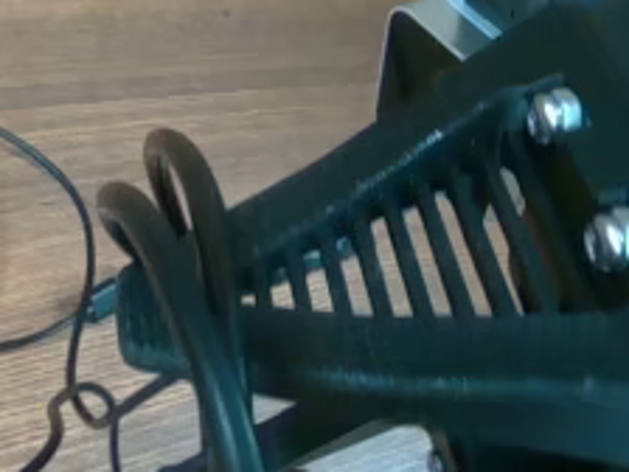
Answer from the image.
Prompt: which is nearer, pixel (x=504, y=349) or pixel (x=293, y=21)
Response: Pixel (x=504, y=349)

Prompt: quick q: pixel (x=254, y=32) under 100 centimetres from the cam?
Response: Yep

Prompt: Guess how far pixel (x=506, y=358) is from the lens.
Response: About 10.4 centimetres

Prompt: Say the depth of pixel (x=425, y=332).
Response: About 10.8 centimetres

Prompt: how far is pixel (x=293, y=21) from pixel (x=504, y=349) in real life
Response: About 45.4 centimetres

Prompt: I need to know if pixel (x=568, y=35) is closer than 6 centimetres to the camera.
Response: Nope

